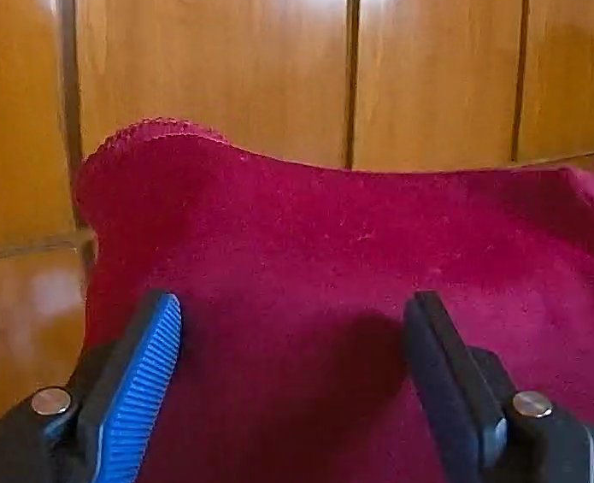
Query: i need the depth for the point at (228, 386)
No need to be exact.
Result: Approximately 12 cm.
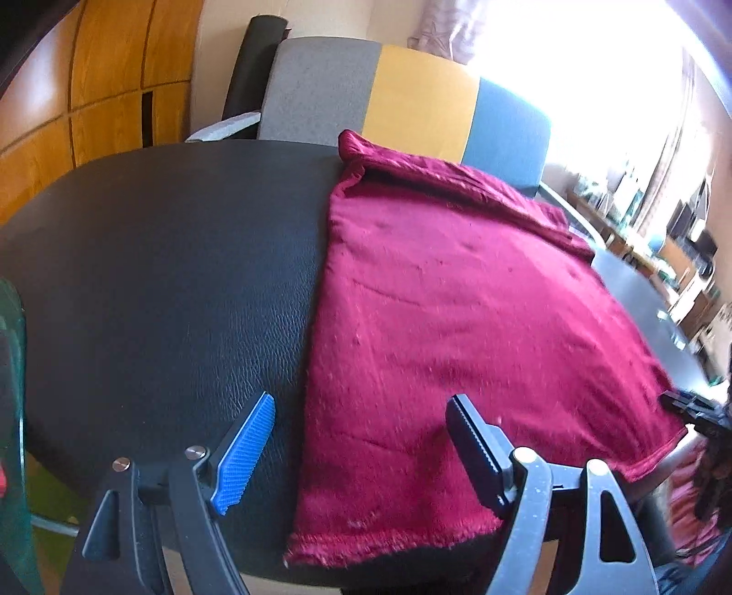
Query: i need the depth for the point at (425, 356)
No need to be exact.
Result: Approximately 15 cm.
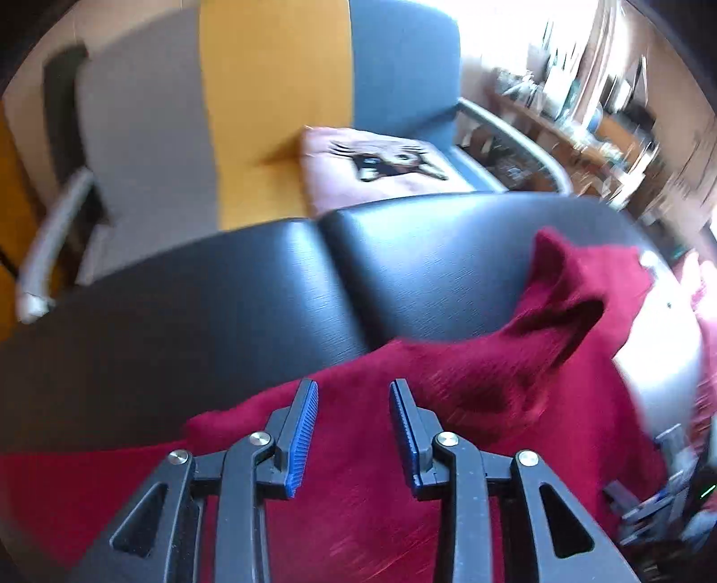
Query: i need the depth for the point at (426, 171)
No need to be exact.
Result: Approximately 56 cm.
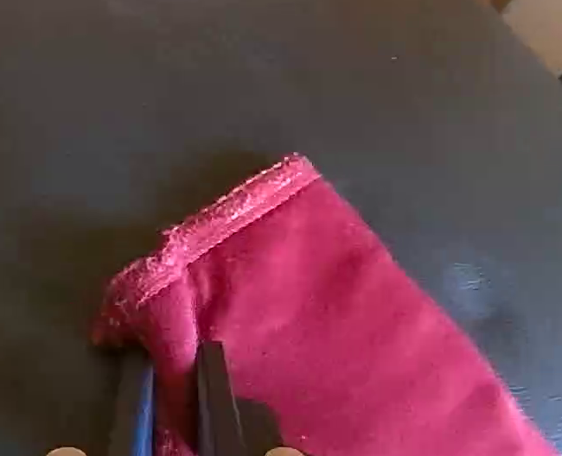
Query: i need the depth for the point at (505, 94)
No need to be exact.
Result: Approximately 28 cm.
